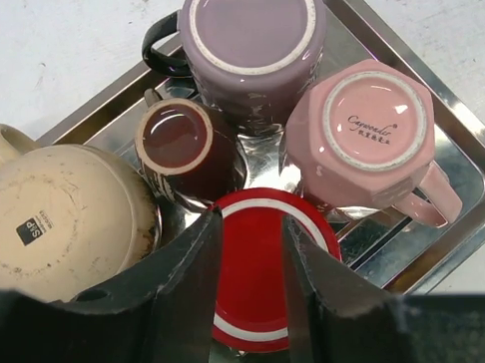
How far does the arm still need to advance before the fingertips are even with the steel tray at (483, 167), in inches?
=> 4.1 in ahead.
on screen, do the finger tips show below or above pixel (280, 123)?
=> The finger tips appear below pixel (280, 123) in the picture.
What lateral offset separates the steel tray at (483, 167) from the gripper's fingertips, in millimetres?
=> Something like 162 mm right.
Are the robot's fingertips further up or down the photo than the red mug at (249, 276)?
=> In the photo, the robot's fingertips appear further up.
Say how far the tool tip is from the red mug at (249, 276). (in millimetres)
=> It measures 52 mm.
